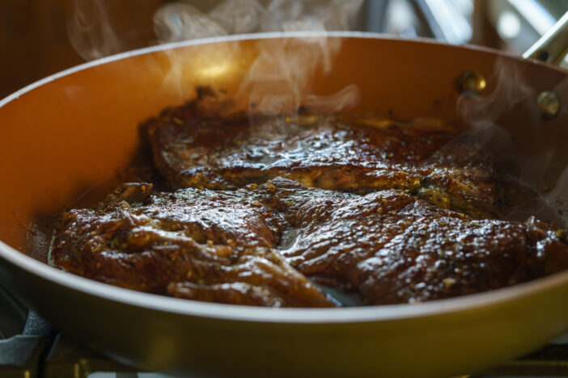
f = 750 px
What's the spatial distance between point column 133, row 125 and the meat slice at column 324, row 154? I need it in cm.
Looks like 11.3 cm.
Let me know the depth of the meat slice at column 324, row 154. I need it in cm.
About 38.1 cm.
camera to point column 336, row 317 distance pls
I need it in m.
Depth: 0.243 m.
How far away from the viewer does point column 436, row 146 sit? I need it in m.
Maybe 0.401 m.
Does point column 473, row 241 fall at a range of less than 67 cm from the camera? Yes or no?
yes
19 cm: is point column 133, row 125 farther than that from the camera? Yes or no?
yes
